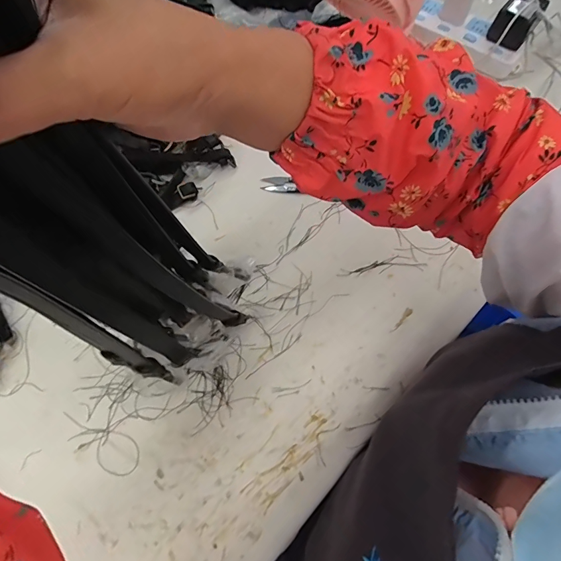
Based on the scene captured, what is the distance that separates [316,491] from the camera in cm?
37.2

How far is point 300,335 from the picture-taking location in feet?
1.402

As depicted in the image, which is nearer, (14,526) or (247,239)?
(14,526)

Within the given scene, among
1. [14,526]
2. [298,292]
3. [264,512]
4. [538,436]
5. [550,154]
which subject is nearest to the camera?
[14,526]

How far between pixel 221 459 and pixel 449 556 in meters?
0.271

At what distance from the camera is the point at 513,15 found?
1.520 feet

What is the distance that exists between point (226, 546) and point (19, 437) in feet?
0.785

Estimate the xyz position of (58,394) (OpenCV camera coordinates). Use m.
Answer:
(-0.240, 0.123, 0.423)

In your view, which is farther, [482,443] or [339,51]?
[482,443]

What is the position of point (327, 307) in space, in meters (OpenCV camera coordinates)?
(0.055, 0.030, 0.438)

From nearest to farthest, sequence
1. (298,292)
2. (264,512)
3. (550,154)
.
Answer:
(550,154), (264,512), (298,292)

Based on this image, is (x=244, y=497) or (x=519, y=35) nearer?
(x=244, y=497)

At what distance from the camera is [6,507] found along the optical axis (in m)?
0.160

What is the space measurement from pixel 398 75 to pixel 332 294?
290 millimetres

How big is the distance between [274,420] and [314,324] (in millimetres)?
109

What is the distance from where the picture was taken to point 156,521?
0.377 m

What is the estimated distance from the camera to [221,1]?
566 mm

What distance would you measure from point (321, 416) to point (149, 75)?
0.354 m

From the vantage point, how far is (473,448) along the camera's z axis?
0.721 ft

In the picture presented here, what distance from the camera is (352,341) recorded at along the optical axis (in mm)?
422

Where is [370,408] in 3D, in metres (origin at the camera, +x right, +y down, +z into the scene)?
(0.093, 0.132, 0.396)

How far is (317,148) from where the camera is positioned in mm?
198

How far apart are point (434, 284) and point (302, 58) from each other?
0.336 metres
